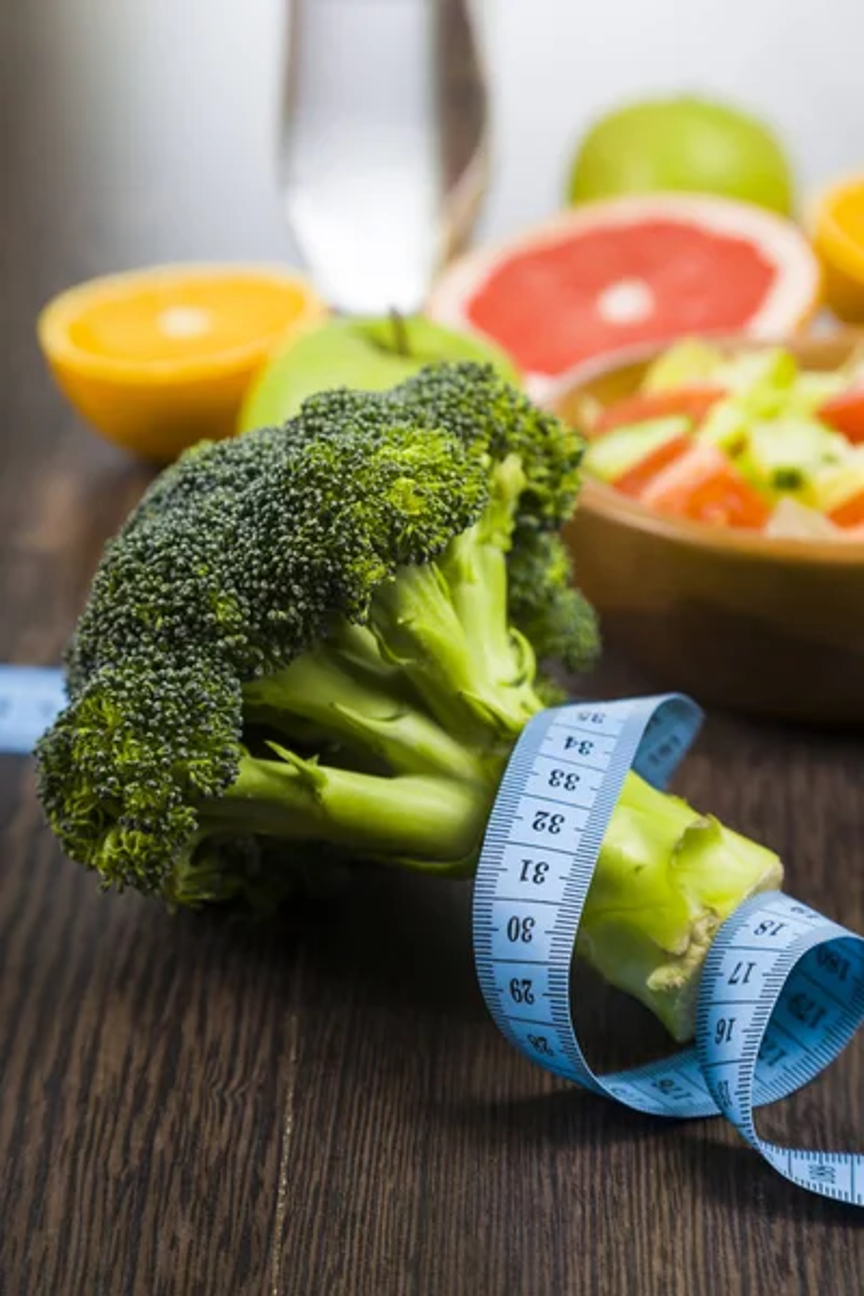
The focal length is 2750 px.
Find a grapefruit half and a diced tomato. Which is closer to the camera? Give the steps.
Grapefruit half: at (631, 281), depth ≈ 82.5 cm
Diced tomato: at (657, 407), depth ≈ 66.9 cm
Depths: 66.9 < 82.5
Closer to the camera: diced tomato
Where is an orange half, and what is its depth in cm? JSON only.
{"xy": [171, 348], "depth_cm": 79.5}
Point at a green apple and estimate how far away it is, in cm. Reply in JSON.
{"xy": [357, 361], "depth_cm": 67.8}
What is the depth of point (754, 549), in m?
0.606
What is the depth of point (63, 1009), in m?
0.572
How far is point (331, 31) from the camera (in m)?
0.728
